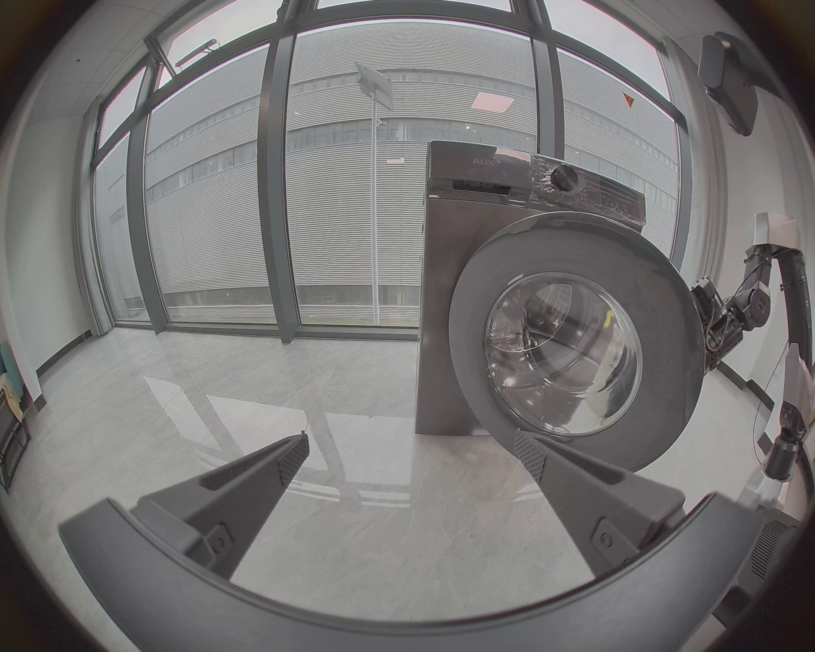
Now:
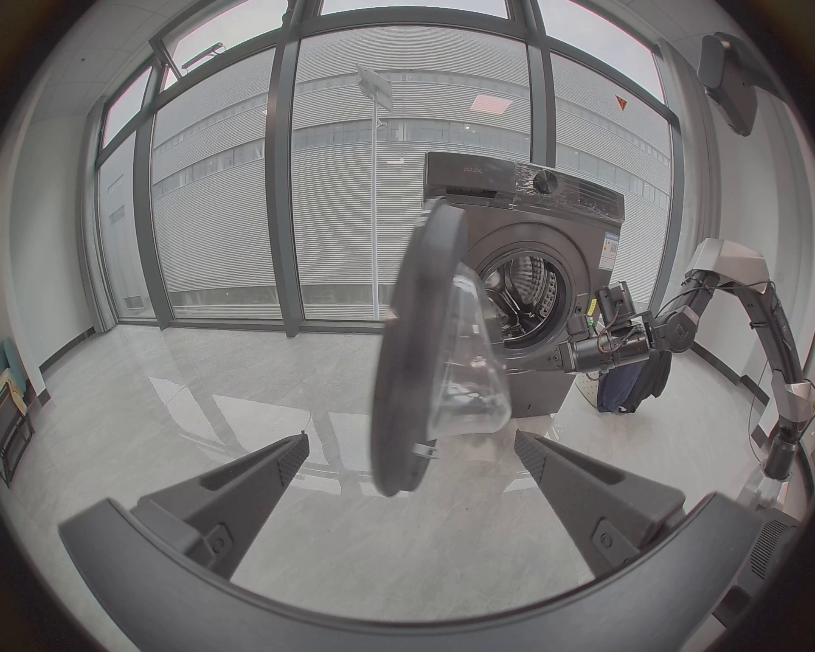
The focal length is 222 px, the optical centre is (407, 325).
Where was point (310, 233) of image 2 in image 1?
[310, 233]
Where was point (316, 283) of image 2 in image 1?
[315, 284]
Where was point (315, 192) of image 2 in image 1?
[316, 192]
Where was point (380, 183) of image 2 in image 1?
[380, 183]
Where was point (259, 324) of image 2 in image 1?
[256, 329]
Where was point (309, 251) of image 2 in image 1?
[309, 252]
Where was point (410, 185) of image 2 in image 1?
[411, 185]
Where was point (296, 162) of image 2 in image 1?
[292, 160]
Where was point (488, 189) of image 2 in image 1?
[501, 184]
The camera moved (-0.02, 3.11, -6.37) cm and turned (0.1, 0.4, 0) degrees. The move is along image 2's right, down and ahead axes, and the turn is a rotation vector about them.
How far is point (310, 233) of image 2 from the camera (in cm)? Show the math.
Same point in image 1: (310, 233)
Lens distortion: too large to triangulate
Estimated depth ~ 121.9 cm
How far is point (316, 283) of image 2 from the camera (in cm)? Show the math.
Same point in image 1: (315, 284)
Lens distortion: small
Without the rotation = (315, 284) rotated by (-0.1, -0.4, 0) degrees = (313, 284)
Parallax in x = 313 - 316 = -3 px, too small to triangulate
Estimated depth ~ 135.5 cm
